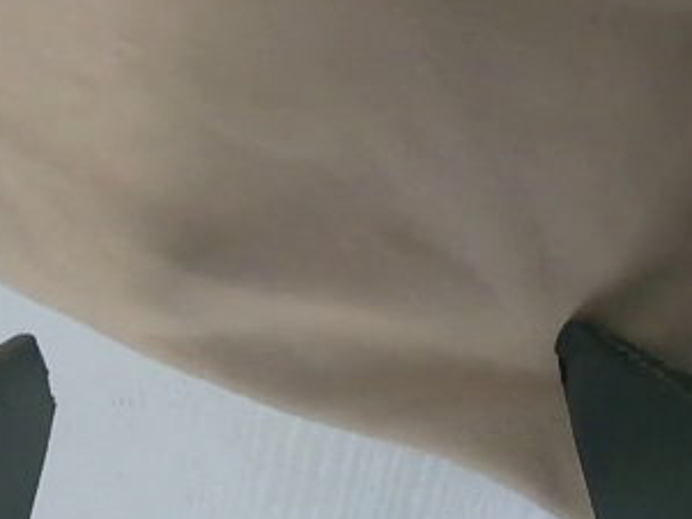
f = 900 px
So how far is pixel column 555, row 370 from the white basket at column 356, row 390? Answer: I'd need a view that shows the white basket, and this one doesn't.
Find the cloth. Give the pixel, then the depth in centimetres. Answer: column 336, row 3, 15.7 centimetres
